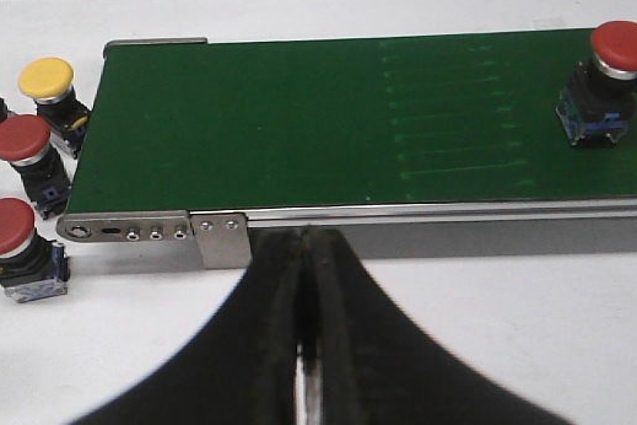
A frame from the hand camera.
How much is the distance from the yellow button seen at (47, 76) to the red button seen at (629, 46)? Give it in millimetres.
~376 millimetres

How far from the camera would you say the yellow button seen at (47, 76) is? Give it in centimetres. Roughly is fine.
Estimated at 43 centimetres.

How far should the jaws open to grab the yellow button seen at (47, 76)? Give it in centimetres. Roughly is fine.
My estimate is 4 centimetres.

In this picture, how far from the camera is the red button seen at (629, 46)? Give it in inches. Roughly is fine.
13 inches.

